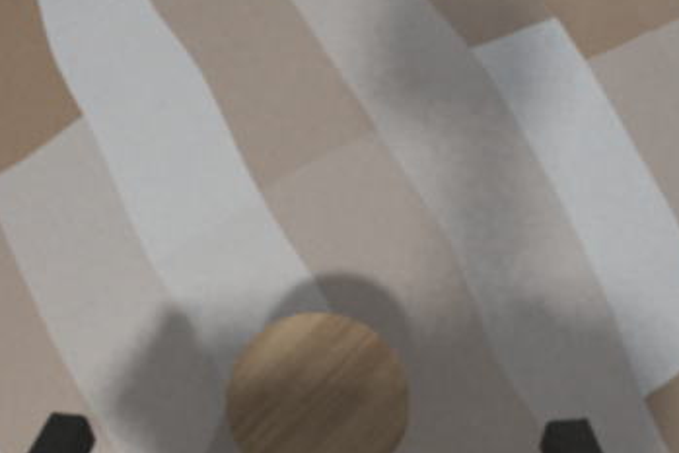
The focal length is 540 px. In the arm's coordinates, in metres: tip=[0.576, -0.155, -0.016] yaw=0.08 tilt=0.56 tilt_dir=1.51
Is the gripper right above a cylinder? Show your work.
Cylinder: pixel (318, 401)
Going straight down, the gripper lands at: (309, 409)
Error right in the image ≈ 0.002 m
Error up in the image ≈ 0.002 m
Image right, in the arm's axes = (cos(yaw), sin(yaw)) = (cos(0.08), sin(0.08)) = (0.997, 0.080)
Image up, in the arm's axes = (-sin(yaw), cos(yaw)) = (-0.080, 0.997)
Move = error right * image right + error up * image up = 0.002 * (0.997, 0.080) + 0.002 * (-0.080, 0.997) = (0.002, 0.002) m
Goal = tip + move = (0.576, -0.155) + (0.002, 0.002) = (0.578, -0.153) m
Distance to move = sqrt(0.002^2 + 0.002^2) = 0.003 m
Lined up (within 0.02 m)? 0.003 < 0.02, so yes
